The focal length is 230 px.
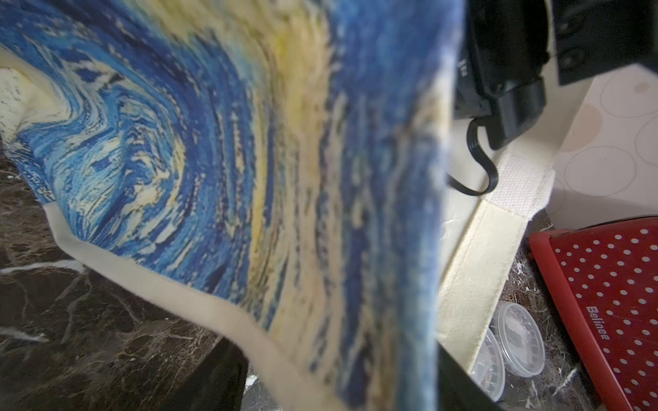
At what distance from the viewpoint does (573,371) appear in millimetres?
362

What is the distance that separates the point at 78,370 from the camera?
0.156m

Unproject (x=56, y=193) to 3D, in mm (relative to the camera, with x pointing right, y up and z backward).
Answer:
(-182, 8, -155)

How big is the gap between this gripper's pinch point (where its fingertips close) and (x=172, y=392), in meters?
0.158

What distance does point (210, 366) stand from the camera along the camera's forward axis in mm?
70

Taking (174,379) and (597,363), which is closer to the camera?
(174,379)

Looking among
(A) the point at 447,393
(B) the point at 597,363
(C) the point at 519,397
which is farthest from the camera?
(B) the point at 597,363

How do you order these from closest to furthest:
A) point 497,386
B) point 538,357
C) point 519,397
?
point 497,386
point 538,357
point 519,397

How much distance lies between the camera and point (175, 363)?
177 mm

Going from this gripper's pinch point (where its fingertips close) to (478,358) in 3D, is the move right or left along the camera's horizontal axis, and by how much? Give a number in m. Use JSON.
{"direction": "right", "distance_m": 0.147}

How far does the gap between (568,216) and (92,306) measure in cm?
83.7

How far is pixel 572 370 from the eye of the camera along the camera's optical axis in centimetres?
36.1

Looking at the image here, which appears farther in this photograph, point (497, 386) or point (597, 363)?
point (597, 363)

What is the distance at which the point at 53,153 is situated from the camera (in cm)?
15.5

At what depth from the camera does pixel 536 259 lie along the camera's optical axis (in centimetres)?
41.1

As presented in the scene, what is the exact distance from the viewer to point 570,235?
0.384 m

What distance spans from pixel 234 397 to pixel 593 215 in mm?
761

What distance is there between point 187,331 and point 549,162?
29.9 centimetres

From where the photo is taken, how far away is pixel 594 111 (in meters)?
0.510

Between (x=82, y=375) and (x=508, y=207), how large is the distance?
0.318 metres

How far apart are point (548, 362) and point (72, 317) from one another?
1.867 feet

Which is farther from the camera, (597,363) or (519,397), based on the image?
(597,363)

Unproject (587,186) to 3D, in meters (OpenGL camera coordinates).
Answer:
(0.592, 0.041, -0.520)

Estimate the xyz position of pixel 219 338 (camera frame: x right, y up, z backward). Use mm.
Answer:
(-90, -105, -194)

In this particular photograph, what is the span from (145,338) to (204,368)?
0.509 feet

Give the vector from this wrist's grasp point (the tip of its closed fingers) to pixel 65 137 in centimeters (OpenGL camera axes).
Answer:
(-17.5, 9.4, -5.9)

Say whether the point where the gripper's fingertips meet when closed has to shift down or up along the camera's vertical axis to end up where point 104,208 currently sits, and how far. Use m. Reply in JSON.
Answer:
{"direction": "up", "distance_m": 0.049}
